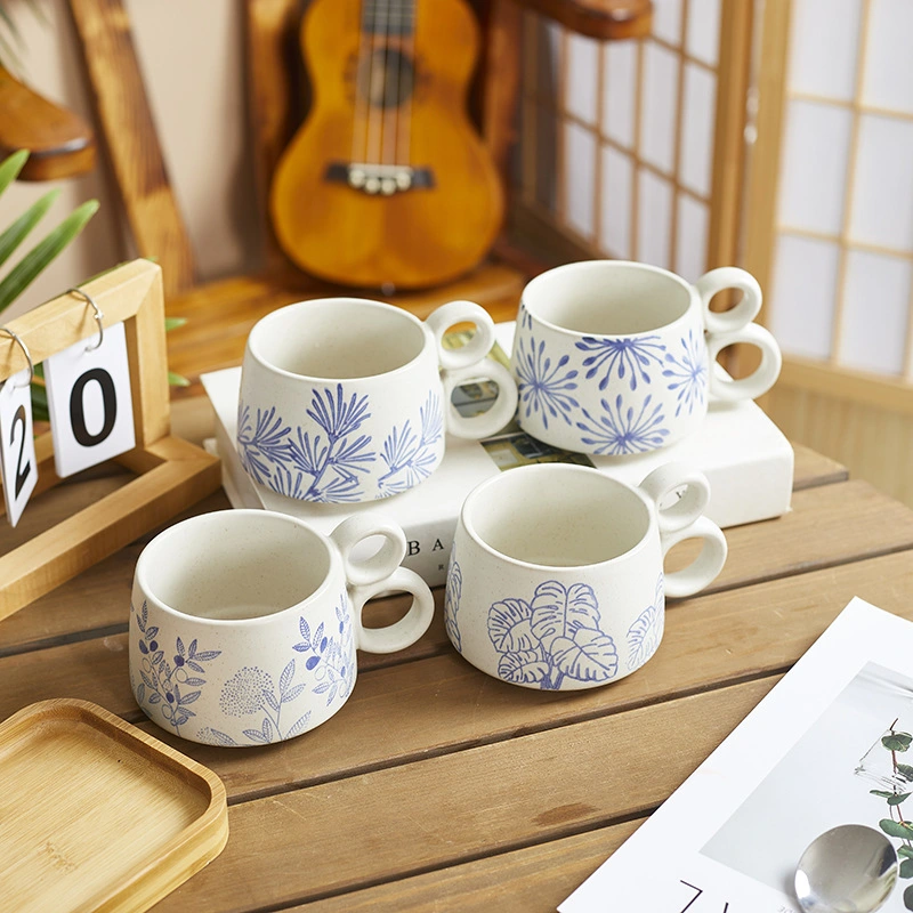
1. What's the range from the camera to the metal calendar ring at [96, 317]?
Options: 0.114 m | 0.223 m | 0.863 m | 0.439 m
0.863 m
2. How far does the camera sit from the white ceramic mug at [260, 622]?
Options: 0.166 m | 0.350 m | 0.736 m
0.736 m
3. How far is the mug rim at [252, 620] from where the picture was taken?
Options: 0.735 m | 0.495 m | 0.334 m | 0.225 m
0.735 m
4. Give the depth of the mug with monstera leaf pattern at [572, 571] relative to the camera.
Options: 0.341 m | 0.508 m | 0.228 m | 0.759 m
0.759 m
